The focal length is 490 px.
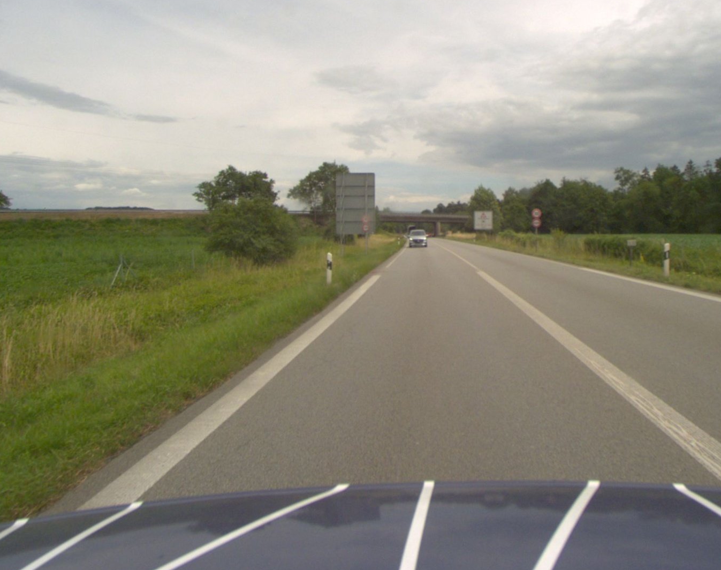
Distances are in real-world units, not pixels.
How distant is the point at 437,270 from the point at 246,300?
28.0ft

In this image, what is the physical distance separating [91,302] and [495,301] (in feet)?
32.6

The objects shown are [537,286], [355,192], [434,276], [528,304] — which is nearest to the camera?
[528,304]

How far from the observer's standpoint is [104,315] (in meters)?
11.9

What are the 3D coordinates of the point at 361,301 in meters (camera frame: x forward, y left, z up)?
(12.12, -0.11, -0.39)

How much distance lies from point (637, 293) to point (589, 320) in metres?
3.97

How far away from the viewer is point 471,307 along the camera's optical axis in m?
10.3

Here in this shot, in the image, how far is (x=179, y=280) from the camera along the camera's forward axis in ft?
65.0

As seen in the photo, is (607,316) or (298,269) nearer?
(607,316)

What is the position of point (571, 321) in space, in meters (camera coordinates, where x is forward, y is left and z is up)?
(8.30, -3.78, -0.65)

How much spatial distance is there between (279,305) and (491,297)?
495 centimetres

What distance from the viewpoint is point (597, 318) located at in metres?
8.41

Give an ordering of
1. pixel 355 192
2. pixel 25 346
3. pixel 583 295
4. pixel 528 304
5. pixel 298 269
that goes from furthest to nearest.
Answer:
pixel 355 192 → pixel 298 269 → pixel 583 295 → pixel 528 304 → pixel 25 346

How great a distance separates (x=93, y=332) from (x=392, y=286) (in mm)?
7761

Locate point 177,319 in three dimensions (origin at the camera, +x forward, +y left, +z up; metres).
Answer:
(12.05, 4.06, -0.73)

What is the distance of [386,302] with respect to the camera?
1170 cm

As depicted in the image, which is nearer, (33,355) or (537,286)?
(33,355)

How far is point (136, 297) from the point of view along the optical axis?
14.6 metres

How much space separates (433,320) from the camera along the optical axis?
9122mm

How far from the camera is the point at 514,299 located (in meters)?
11.2

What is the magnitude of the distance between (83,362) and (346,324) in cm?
426

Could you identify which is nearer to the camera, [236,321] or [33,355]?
[33,355]

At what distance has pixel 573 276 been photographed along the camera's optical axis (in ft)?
51.1
